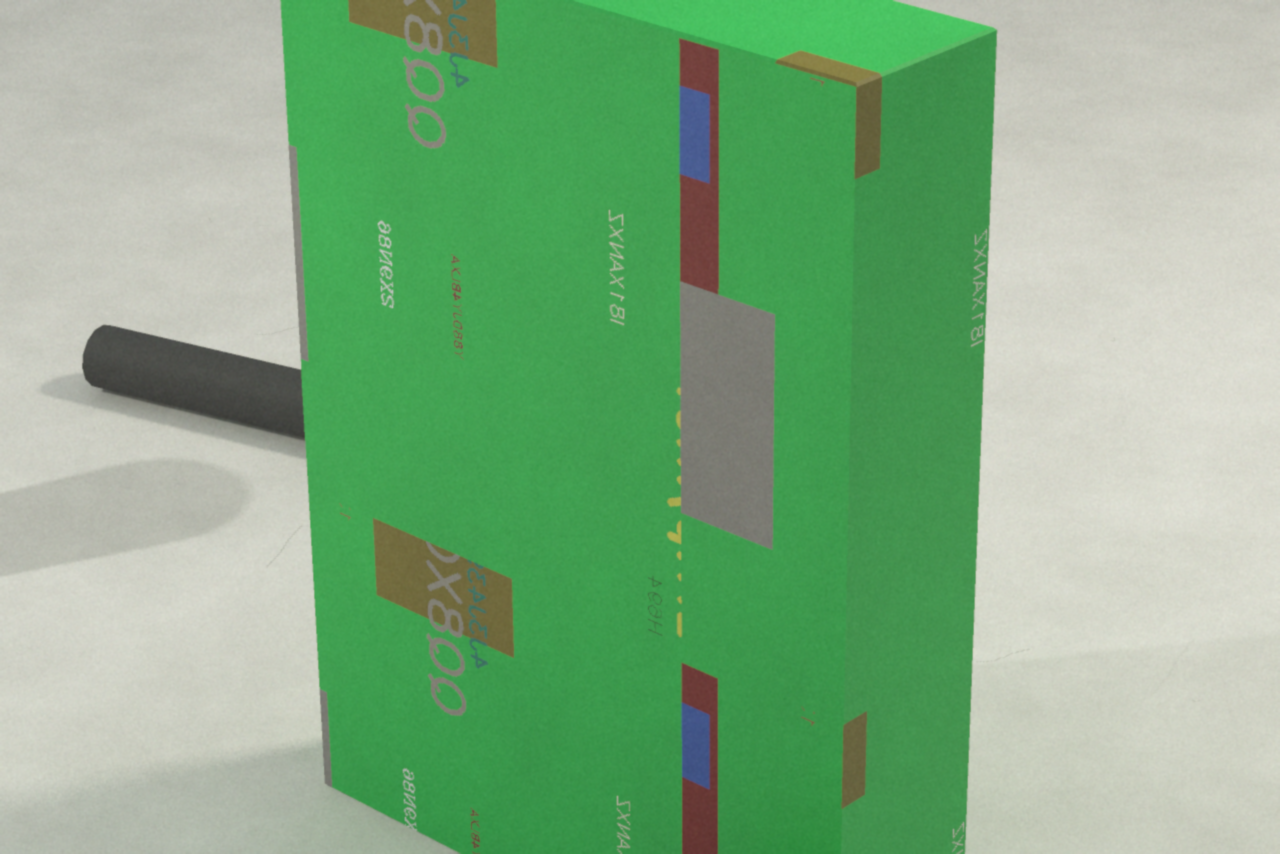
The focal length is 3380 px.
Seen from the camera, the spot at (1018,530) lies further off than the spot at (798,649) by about 31.9 cm.
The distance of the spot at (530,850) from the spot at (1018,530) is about 28.3 cm.
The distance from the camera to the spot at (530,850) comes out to 98.9 cm.
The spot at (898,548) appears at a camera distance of 87.5 cm.
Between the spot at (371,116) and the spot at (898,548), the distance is 19.1 cm.
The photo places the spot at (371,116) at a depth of 93.0 cm.
